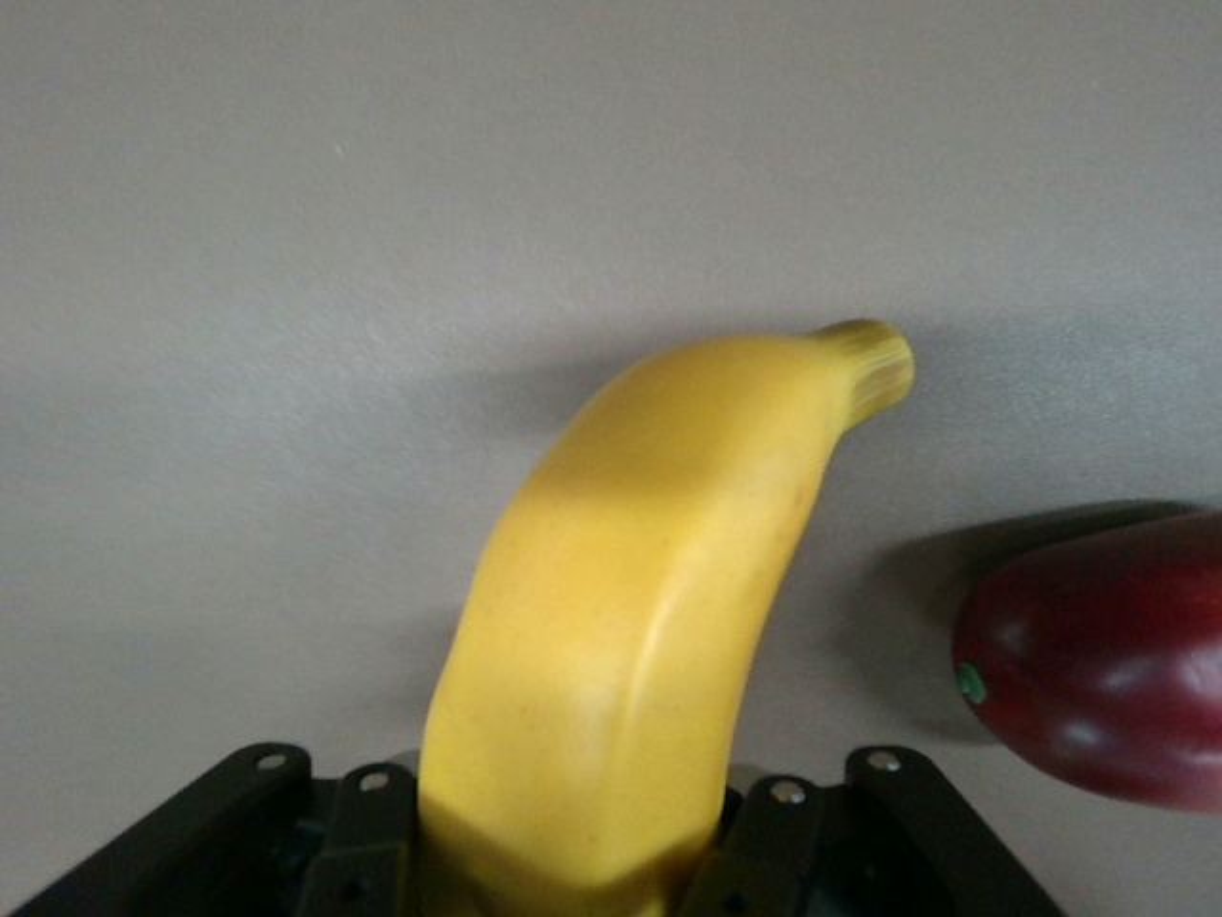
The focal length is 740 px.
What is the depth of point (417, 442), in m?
0.20
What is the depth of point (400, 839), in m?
0.10
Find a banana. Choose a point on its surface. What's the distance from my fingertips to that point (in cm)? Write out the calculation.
Where the fingertips would meet: at (570, 746), depth ≈ 16.4 cm
Banana: at (575, 753), depth ≈ 9.3 cm
Ahead = object depth − fingertip depth = 9.3 − 16.4 = -7.1 cm
Right of the fingertips ≈ 0.5 cm
Down from the fingertips ≈ -2.6 cm
Total distance = √(ahead² + right² + down²) = √((-7.1)² + 0.5² + (-2.6)²) = 7.6 cm
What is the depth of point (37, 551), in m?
0.21
